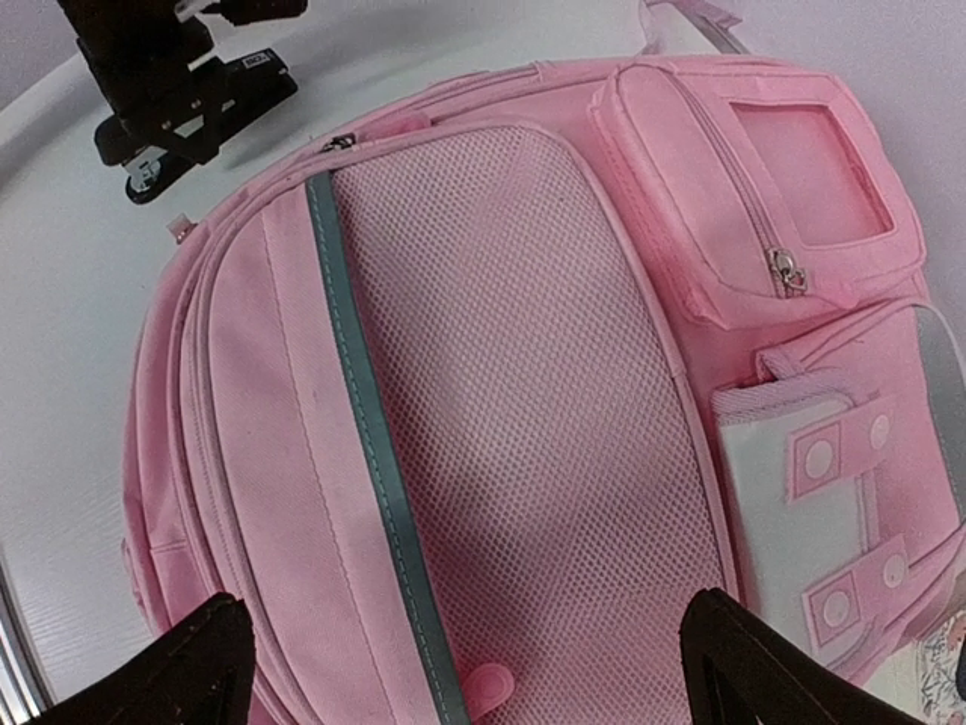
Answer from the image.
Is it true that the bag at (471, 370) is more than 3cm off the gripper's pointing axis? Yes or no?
no

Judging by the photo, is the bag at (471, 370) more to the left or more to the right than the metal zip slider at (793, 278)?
left

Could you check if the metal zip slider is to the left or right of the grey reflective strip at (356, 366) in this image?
right

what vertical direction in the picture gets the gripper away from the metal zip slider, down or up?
down

